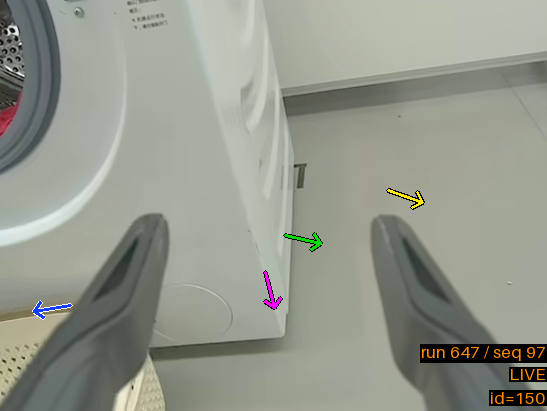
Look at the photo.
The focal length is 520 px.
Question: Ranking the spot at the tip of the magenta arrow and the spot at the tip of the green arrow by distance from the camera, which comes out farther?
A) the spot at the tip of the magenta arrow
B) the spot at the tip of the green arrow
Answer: B) the spot at the tip of the green arrow

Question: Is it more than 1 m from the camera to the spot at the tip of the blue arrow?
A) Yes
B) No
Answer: B) No

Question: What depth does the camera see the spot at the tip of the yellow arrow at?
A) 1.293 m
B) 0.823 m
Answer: B) 0.823 m

